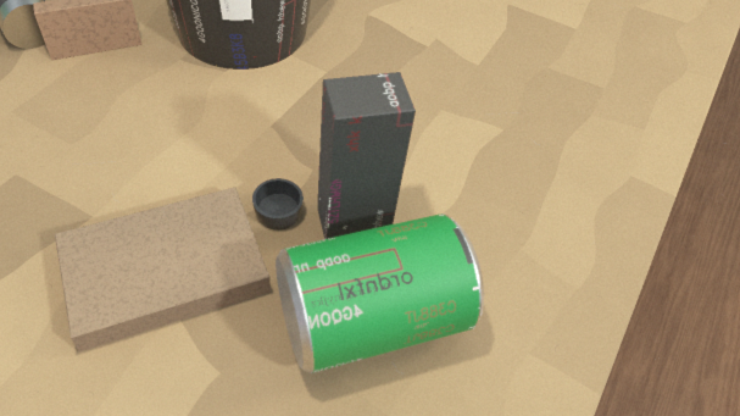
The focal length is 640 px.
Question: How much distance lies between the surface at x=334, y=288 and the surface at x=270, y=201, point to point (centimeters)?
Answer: 14

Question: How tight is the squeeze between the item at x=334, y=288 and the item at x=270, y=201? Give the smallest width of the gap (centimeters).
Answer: 5

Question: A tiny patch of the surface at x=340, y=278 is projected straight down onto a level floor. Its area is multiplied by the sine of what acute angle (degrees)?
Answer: 80

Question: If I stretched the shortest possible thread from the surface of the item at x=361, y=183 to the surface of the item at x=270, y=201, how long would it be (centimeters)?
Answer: 1

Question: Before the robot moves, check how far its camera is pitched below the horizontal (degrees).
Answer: 52

